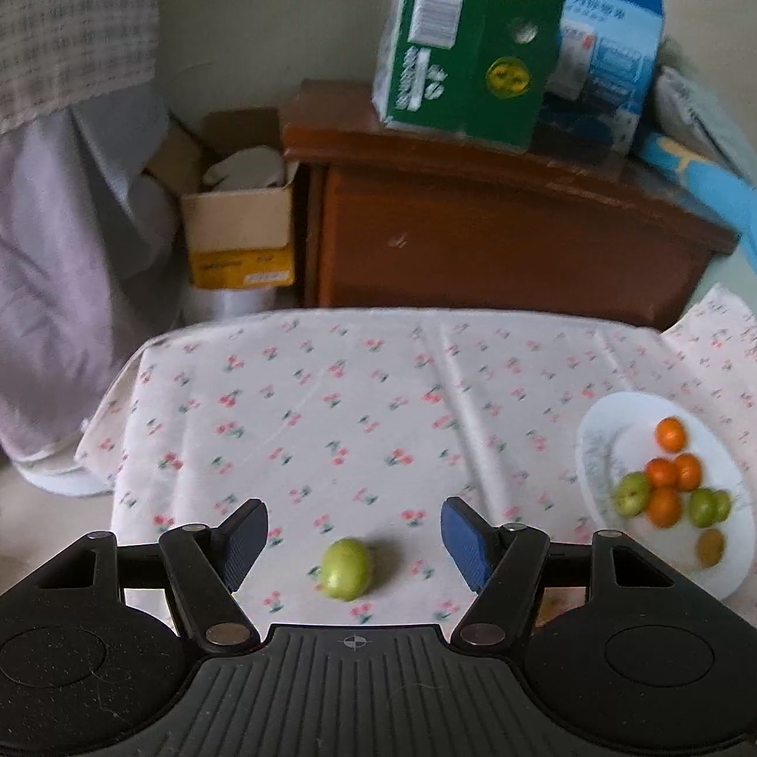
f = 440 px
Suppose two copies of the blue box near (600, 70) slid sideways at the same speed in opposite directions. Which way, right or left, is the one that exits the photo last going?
left
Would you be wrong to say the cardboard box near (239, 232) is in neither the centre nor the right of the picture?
no
